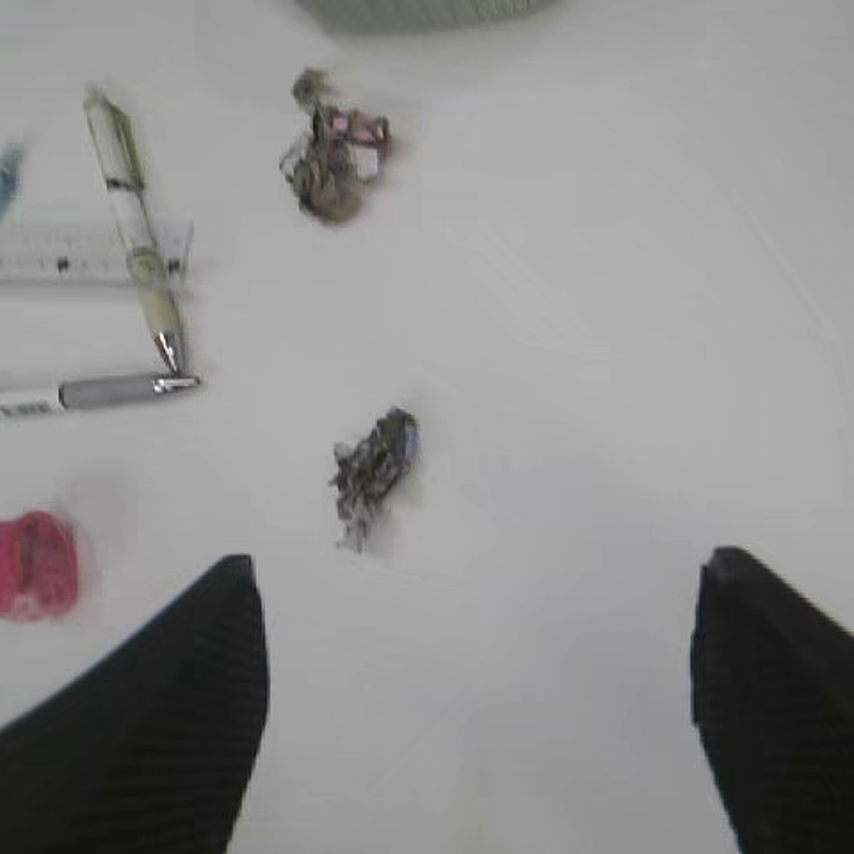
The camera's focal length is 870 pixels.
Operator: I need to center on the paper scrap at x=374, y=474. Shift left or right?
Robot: Left
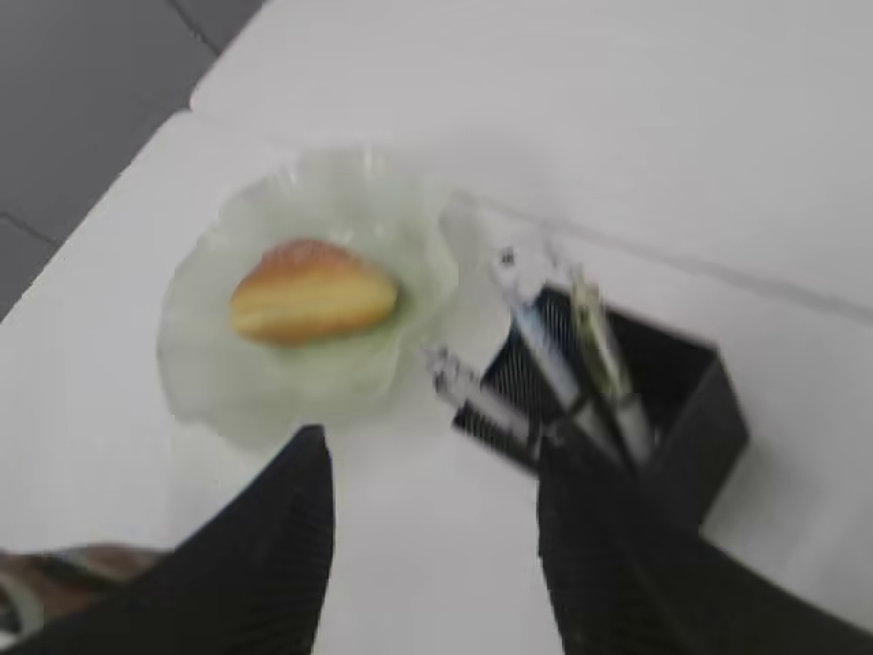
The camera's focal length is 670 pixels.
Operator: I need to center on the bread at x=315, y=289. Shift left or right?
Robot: Left
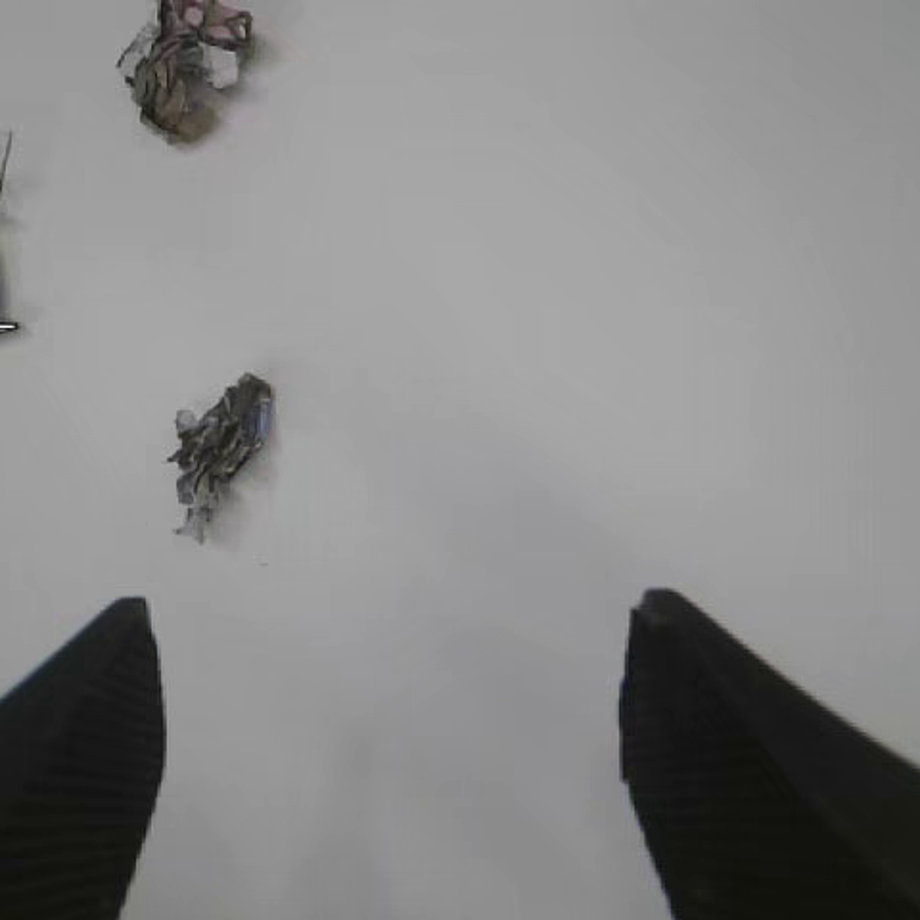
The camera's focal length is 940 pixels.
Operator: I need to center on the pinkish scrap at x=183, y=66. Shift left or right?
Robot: Left
